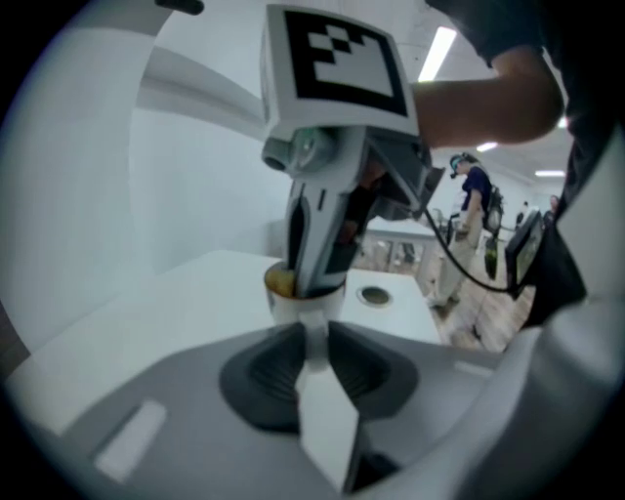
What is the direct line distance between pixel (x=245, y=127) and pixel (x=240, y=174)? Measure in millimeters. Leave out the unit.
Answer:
315
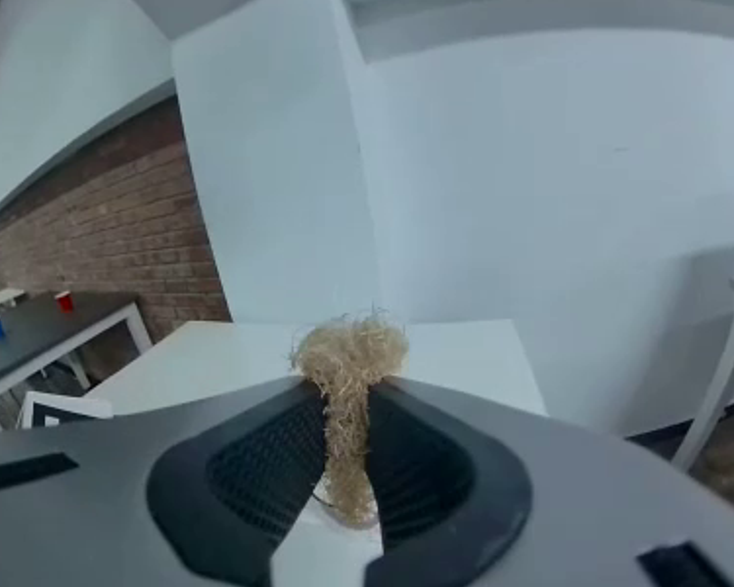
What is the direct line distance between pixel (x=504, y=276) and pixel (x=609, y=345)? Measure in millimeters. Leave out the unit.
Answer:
400
